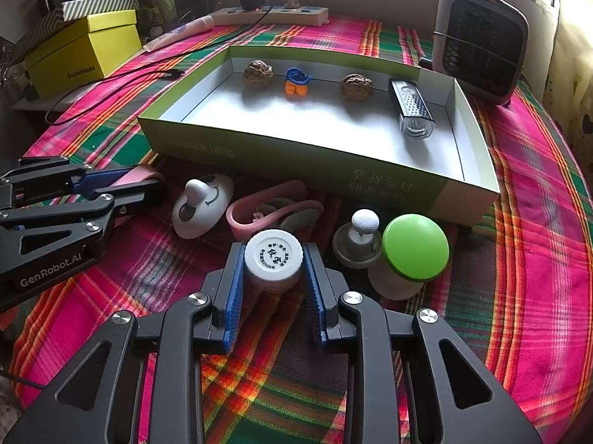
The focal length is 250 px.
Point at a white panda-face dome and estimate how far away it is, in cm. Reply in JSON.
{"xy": [203, 209], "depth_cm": 12.7}
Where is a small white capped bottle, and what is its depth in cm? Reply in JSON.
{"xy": [273, 260], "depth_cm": 10.9}
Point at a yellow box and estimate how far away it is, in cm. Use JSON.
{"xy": [84, 51], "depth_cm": 31.1}
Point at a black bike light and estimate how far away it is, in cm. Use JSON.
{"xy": [413, 108], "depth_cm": 16.4}
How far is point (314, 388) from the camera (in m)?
0.085
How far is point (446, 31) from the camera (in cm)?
19.1
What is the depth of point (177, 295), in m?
0.118
